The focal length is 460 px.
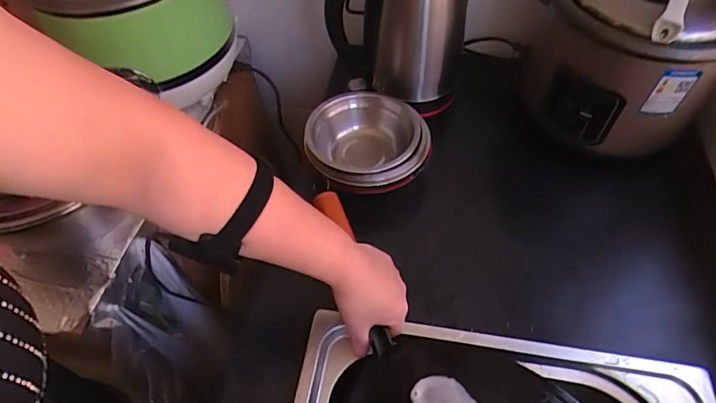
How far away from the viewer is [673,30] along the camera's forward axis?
0.485 metres

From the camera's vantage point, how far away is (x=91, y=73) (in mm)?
282

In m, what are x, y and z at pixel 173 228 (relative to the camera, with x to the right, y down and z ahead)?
(-0.148, 0.021, 0.365)

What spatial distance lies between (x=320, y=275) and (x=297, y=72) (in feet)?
1.837

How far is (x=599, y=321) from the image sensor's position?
747 millimetres

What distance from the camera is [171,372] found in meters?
0.650

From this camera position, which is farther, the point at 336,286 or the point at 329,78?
the point at 329,78

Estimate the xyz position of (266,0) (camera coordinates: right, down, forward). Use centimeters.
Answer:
(-15.6, -34.4, 78.4)

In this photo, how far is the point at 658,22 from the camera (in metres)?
0.485

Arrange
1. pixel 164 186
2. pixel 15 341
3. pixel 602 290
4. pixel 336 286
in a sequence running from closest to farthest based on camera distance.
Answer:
pixel 15 341, pixel 164 186, pixel 336 286, pixel 602 290

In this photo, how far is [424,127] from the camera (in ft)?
1.994

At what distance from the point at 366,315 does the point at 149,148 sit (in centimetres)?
26.0

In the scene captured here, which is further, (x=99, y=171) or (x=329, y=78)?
(x=329, y=78)

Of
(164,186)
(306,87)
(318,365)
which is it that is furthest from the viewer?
(306,87)

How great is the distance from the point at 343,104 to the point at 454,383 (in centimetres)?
39.9

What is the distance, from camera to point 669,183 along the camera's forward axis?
63.9cm

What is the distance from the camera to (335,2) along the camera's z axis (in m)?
0.587

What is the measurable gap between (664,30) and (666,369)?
14.16 inches

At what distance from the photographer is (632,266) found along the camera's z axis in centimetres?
71.3

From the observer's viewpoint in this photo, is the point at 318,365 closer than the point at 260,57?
Yes

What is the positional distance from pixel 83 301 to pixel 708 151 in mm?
810

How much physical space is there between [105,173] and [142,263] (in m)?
0.377

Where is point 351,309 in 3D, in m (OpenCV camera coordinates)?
(-0.007, 0.107, 0.452)
